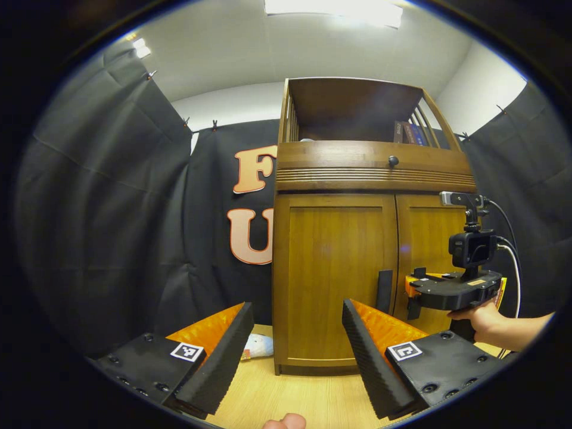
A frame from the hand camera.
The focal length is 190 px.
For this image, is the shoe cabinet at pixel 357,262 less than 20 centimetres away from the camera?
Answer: no
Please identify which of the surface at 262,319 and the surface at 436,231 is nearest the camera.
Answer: the surface at 436,231
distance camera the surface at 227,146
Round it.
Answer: 110 centimetres
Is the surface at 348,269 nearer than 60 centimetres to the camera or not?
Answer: yes
